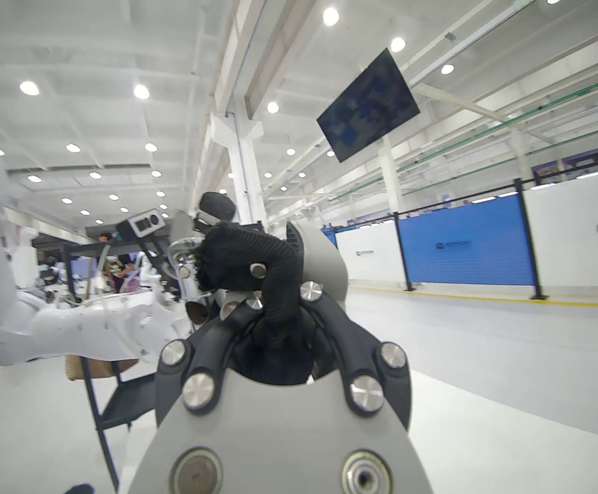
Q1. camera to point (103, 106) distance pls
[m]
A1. 3.165

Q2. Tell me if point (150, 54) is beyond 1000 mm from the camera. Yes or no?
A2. yes

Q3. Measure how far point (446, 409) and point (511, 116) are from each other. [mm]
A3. 5315

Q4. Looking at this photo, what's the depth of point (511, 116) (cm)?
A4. 344.4

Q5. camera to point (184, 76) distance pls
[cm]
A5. 303.2

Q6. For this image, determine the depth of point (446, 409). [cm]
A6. 37.4

